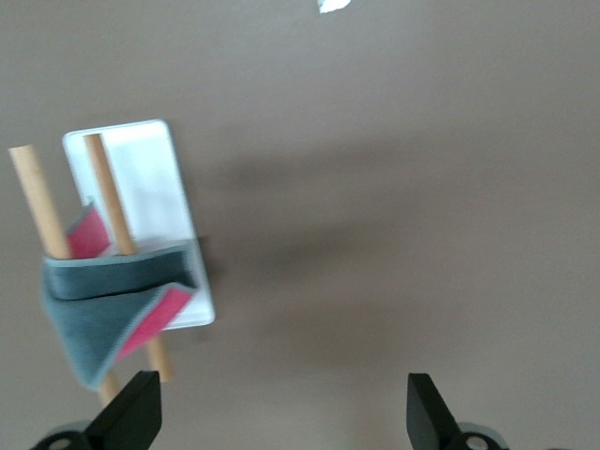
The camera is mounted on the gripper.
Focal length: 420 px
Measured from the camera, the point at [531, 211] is 46 cm away.
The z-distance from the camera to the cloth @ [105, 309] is 35 cm.
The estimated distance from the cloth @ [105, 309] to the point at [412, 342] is 35 cm.
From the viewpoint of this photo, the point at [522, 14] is 39 cm away.
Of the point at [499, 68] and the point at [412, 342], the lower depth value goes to the point at [499, 68].
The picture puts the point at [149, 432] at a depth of 14 cm.
